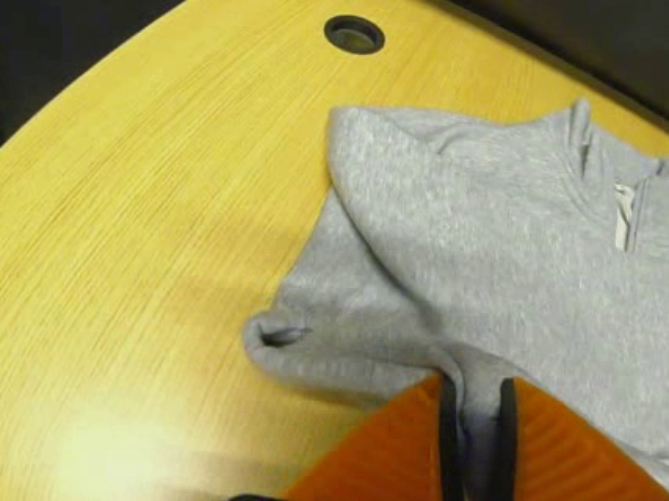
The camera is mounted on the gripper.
From the camera, the grey quarter-zip sweatshirt near [552, 273] is more distant than pixel [135, 335] by 4.6 cm.
From the camera, pixel [129, 129] is more distant than pixel [395, 448] by 19.6 cm.
In this image, the depth of pixel [71, 143] is roughly 28.9 cm.
Pixel [367, 310] lies at roughly 26.4 cm from the camera.
The distance of pixel [224, 127] from the grey quarter-zip sweatshirt near [552, 273] is about 23.8 cm.
In this image, the depth of pixel [224, 127] is roughly 32.1 cm.
The z-distance from the camera to pixel [113, 179] is 28.6 cm.
